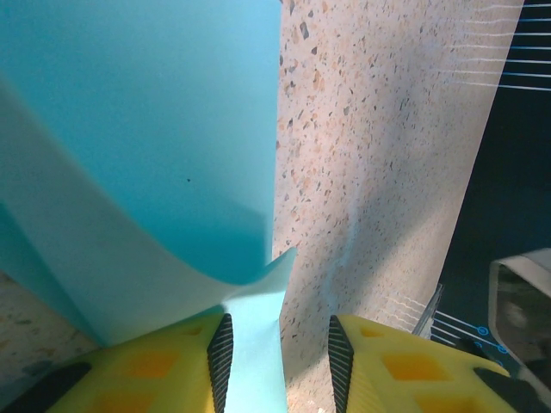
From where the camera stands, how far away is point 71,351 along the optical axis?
6.4cm

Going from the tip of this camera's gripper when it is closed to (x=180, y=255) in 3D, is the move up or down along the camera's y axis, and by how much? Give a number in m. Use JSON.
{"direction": "up", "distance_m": 0.023}

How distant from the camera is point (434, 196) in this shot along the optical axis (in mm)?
318

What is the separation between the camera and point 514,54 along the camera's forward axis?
497 millimetres

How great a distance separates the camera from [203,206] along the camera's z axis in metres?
0.081

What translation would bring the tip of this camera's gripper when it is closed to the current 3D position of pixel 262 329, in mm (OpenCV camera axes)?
(-6, 7, 18)

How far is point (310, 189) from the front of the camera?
12.1cm

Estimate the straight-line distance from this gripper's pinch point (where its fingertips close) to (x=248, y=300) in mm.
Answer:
13

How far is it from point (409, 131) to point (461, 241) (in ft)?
1.609

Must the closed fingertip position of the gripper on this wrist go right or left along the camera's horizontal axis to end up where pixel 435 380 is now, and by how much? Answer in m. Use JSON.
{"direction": "right", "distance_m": 0.027}

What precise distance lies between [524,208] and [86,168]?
64.5 centimetres

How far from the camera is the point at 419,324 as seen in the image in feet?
1.752

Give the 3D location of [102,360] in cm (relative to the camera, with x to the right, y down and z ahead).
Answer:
(-3.3, 3.0, 6.4)

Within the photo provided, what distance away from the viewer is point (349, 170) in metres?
0.143

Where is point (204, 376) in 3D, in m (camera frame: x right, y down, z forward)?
(-0.014, 0.033, 0.065)

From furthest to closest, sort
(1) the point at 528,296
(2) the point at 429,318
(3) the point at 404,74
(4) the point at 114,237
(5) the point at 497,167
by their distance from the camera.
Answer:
(2) the point at 429,318, (5) the point at 497,167, (3) the point at 404,74, (1) the point at 528,296, (4) the point at 114,237

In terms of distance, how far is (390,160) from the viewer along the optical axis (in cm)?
18.3

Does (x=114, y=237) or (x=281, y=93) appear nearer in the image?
(x=114, y=237)

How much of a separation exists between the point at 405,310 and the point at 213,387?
35.5cm

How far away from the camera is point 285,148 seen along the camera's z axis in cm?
10.1

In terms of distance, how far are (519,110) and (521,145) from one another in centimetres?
5.4

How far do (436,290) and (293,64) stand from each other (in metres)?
0.615

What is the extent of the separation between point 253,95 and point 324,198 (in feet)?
0.194

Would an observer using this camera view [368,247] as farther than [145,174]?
Yes

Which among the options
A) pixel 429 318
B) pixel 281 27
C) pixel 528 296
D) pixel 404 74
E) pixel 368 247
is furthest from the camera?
pixel 429 318

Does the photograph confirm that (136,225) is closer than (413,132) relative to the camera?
Yes

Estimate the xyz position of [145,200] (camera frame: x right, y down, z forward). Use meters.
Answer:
(-0.026, -0.001, 0.067)
